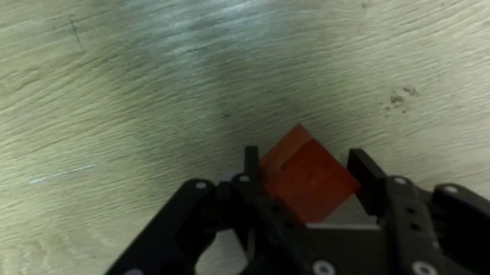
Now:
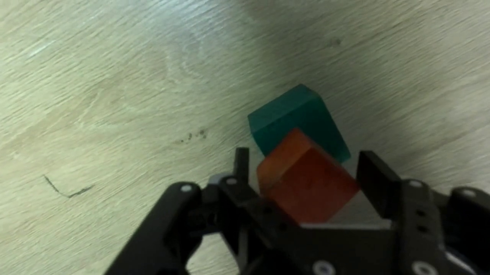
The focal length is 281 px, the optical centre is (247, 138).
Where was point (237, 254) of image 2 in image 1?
on the gripper
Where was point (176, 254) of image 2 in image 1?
on the gripper
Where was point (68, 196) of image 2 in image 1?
out of view
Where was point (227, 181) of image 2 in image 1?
on the gripper
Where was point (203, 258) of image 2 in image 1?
out of view
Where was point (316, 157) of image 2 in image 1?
moved
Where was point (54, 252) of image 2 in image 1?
out of view
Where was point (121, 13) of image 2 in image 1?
out of view
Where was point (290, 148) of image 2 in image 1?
moved
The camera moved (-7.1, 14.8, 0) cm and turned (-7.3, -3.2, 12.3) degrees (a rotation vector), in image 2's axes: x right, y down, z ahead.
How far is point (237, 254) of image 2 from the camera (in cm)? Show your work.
Same point in image 1: it moves with the camera, so can't triangulate
Estimated depth ≈ 10.9 cm
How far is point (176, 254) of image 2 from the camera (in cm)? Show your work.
Same point in image 1: it moves with the camera, so can't triangulate
Estimated depth ≈ 9.1 cm
